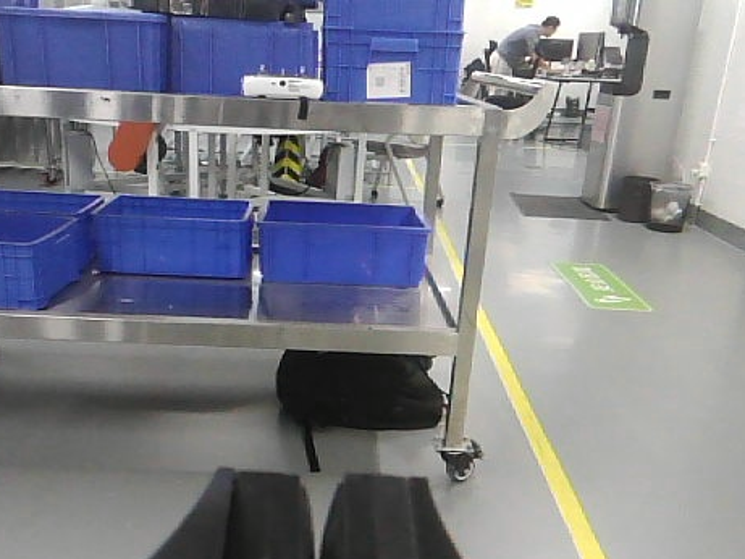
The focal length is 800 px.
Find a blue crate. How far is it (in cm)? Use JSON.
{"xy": [147, 235], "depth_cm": 211.6}
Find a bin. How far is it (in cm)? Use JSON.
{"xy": [668, 205], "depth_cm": 456.2}
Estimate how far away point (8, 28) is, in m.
1.66
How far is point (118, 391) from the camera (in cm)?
229.7
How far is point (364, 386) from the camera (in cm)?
214.9
